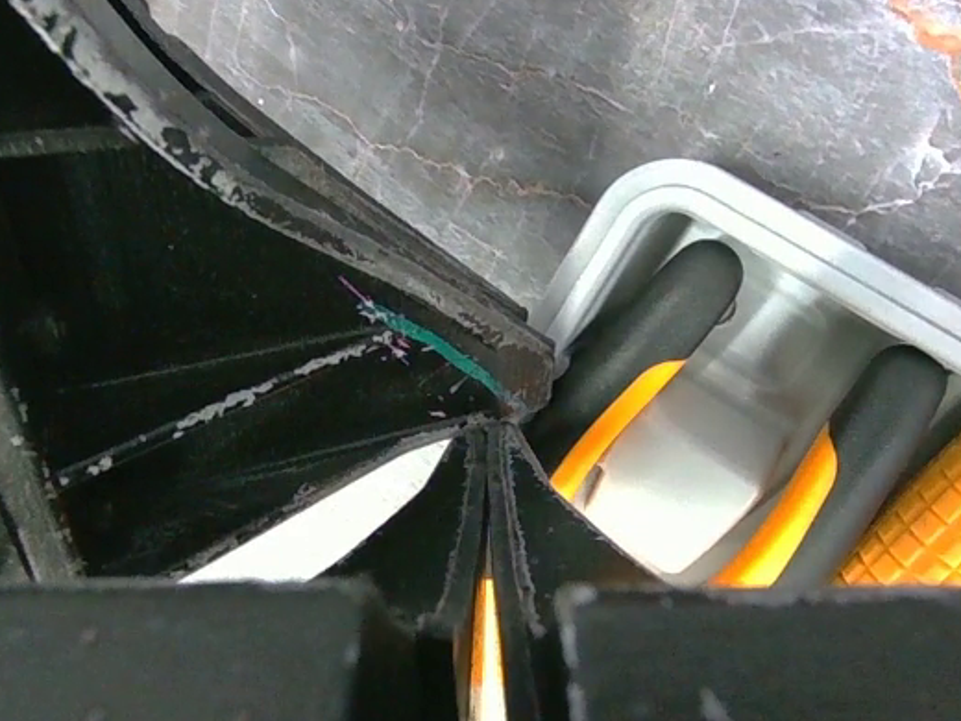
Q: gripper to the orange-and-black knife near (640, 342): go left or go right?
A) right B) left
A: A
